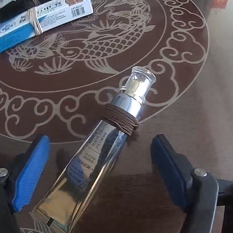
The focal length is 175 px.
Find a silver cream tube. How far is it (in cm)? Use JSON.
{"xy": [96, 158], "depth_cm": 10.7}
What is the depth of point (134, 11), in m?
0.212
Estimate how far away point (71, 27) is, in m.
0.212
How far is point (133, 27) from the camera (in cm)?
19.5
